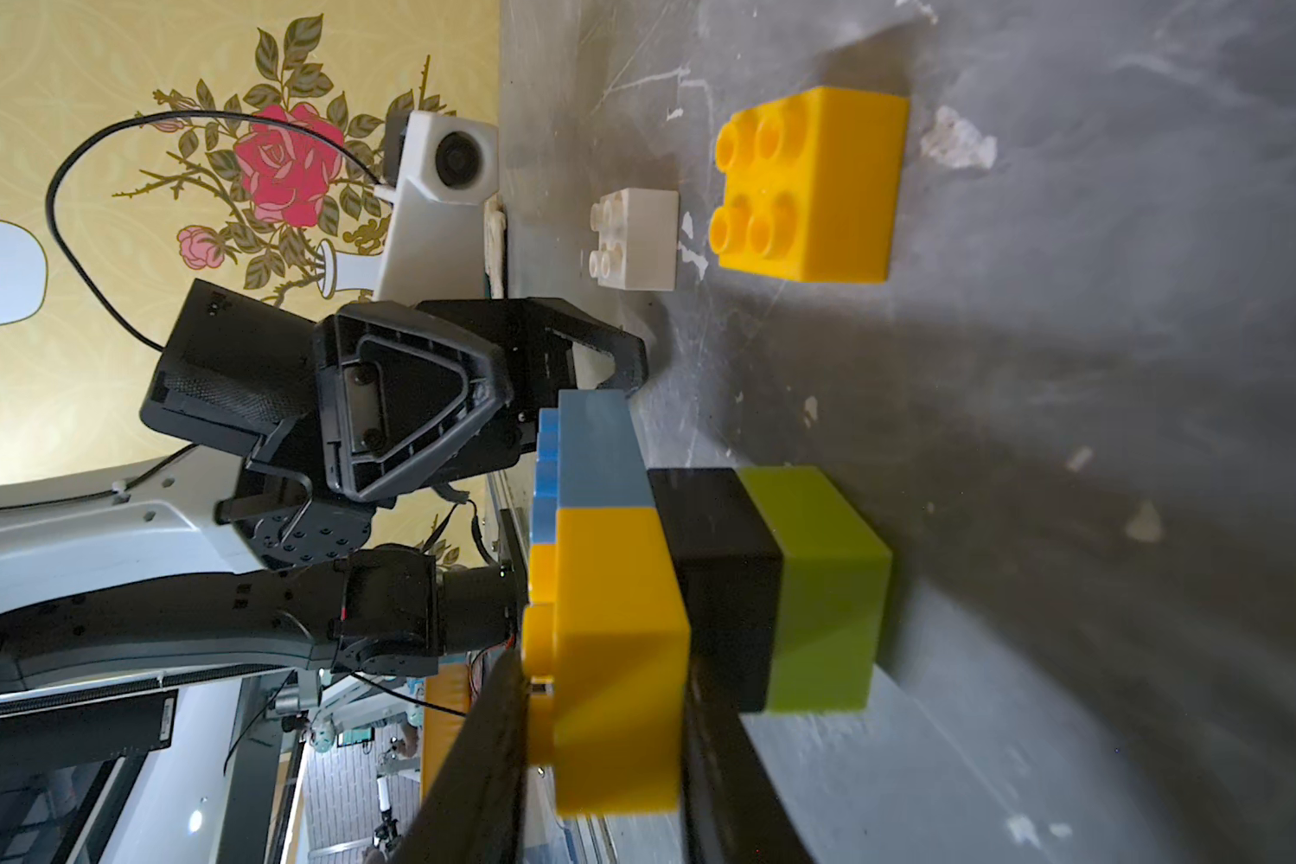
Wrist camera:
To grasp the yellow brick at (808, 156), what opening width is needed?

Probably around 3.2 centimeters.

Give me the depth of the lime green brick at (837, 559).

Roughly 10.1 centimeters from the viewpoint.

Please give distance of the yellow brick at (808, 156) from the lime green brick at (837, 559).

6.5 centimeters or so.

